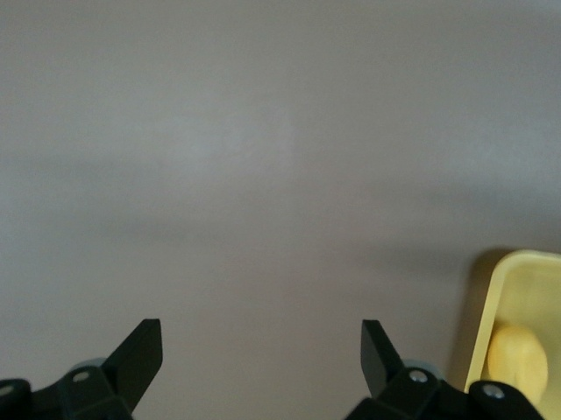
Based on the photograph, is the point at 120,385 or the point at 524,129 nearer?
the point at 120,385

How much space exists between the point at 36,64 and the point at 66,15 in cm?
8.5

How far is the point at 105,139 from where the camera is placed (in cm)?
49.2

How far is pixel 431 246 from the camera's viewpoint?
1.407 ft

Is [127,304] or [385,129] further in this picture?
[127,304]

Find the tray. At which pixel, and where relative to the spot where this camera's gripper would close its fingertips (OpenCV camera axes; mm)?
(526, 280), offset (311, 20, 252)

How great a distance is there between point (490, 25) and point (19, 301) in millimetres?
789

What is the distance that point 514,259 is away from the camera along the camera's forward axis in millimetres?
395

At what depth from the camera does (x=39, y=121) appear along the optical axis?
50.8cm

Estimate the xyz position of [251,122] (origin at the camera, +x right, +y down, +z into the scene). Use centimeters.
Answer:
(-4.2, -12.1, 44.8)

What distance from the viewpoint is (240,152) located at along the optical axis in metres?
0.457

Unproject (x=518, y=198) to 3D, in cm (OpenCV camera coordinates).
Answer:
(28.0, -1.9, 40.1)

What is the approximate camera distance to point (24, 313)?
1.860 ft

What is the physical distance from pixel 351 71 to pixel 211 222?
271mm

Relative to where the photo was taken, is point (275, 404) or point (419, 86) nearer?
point (419, 86)

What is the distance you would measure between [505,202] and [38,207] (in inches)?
26.22

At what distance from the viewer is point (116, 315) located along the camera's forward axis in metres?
0.533

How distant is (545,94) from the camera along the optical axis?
1.248 feet
